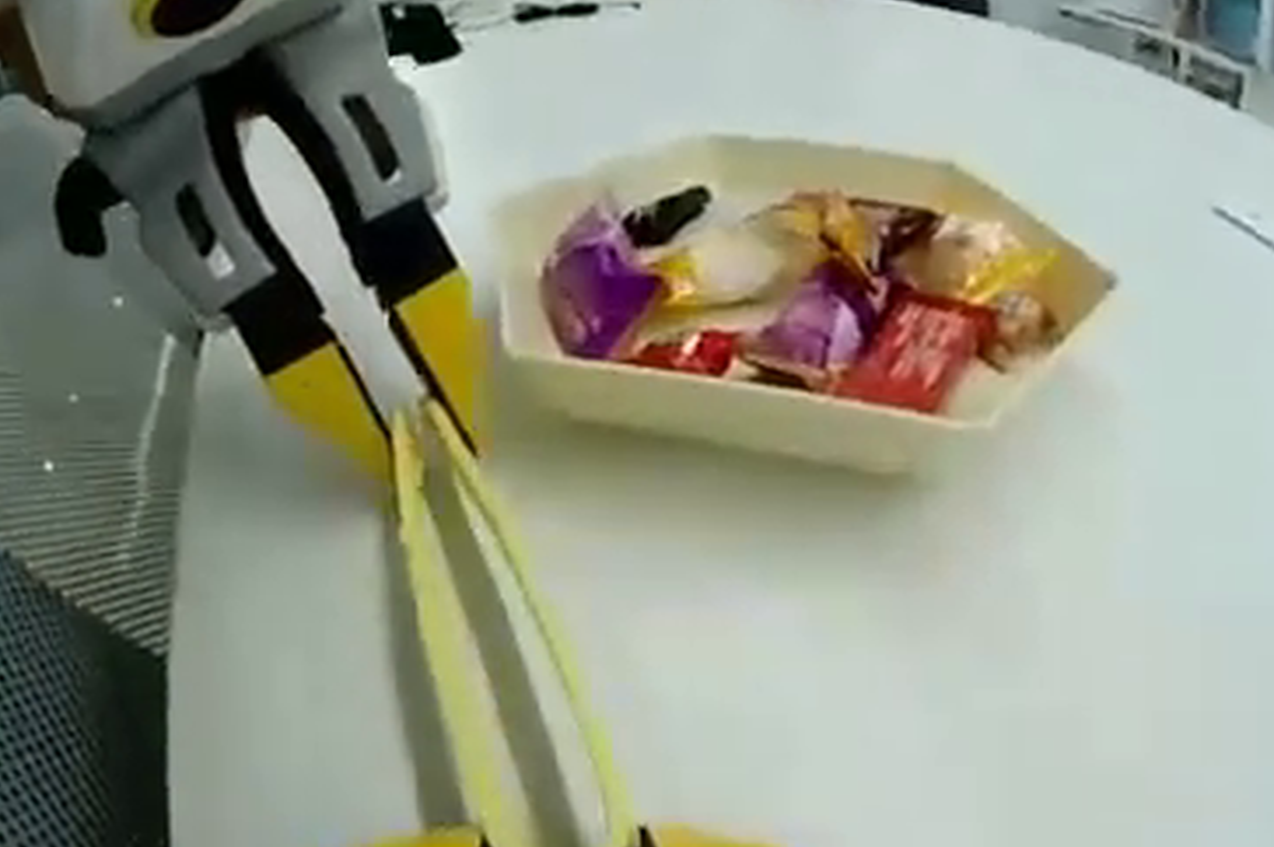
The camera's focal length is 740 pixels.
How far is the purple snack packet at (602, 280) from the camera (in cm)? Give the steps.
Physical size ≈ 3.5 cm
Endpoints: (555, 328), (634, 249)
Size in the image = sqrt((634 - 555)^2 + (328 - 249)^2) = 112 px
Distance from the camera = focal length * physical size / size in the image = 740 * 3.5 / 112 = 23.1 cm
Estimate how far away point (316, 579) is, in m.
0.181
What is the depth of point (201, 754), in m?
0.146
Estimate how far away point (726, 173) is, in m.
0.304
